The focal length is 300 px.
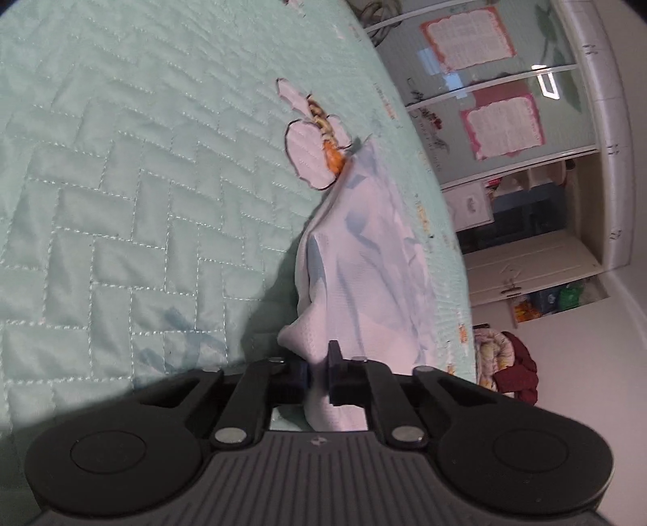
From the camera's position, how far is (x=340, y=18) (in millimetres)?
585

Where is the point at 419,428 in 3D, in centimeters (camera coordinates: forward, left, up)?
(6.0, -2.3, -3.6)

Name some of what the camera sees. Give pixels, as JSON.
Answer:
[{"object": "pale garment", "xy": [364, 259]}]

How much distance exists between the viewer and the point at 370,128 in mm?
431

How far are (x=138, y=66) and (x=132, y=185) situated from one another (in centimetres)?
6.4

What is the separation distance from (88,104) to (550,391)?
258.4cm

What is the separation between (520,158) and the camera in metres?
1.797

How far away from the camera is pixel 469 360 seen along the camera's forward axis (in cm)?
93.6

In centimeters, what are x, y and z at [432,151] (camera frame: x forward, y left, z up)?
(201.4, -85.1, 91.5)

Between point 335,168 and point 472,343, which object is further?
point 472,343

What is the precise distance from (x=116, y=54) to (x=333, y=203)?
175 mm

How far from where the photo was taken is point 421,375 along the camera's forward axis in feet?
0.294

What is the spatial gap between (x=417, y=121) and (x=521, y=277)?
175.8 cm

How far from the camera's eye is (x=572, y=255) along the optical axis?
2238 mm

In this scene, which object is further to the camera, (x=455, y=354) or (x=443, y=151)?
(x=443, y=151)

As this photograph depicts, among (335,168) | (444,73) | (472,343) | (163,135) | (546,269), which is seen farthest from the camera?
(546,269)

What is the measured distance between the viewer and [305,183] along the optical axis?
0.208 metres

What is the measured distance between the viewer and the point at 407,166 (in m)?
0.653
